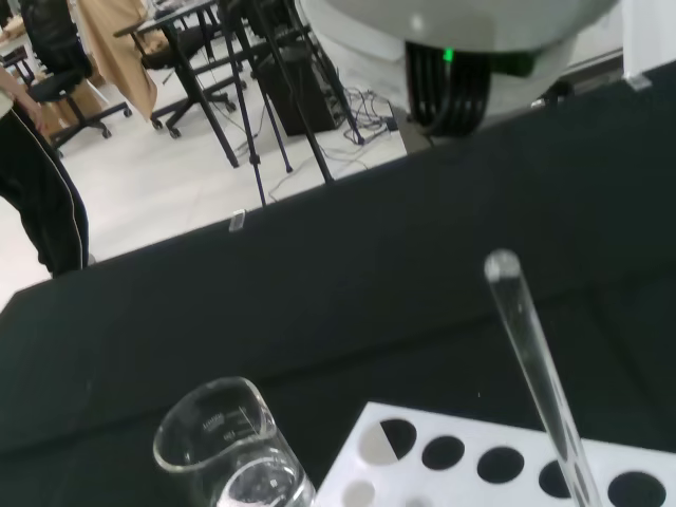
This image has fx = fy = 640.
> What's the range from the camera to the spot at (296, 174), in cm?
290.8
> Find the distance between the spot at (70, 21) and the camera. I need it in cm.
480.1
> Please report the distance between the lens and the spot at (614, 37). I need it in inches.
94.3
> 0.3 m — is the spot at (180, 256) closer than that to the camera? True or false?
False.
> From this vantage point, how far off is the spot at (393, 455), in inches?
13.4
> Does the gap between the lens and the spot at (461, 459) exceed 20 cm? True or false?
True.
